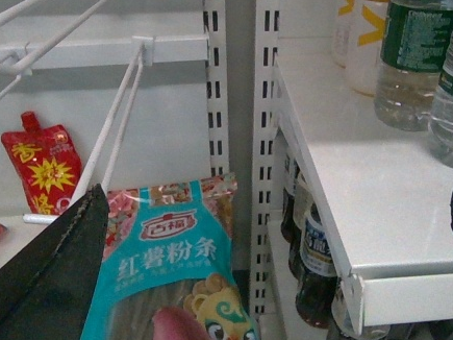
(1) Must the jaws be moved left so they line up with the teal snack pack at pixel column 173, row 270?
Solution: yep
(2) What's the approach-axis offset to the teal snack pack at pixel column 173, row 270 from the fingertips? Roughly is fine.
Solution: approx. 25 cm
